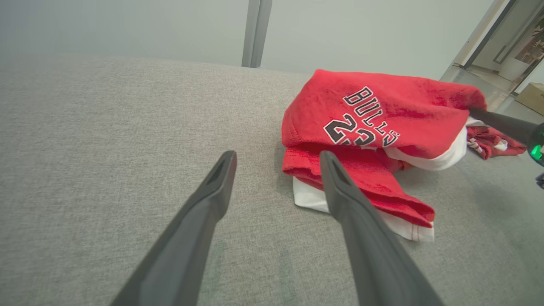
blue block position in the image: not in view
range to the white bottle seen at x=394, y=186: not found
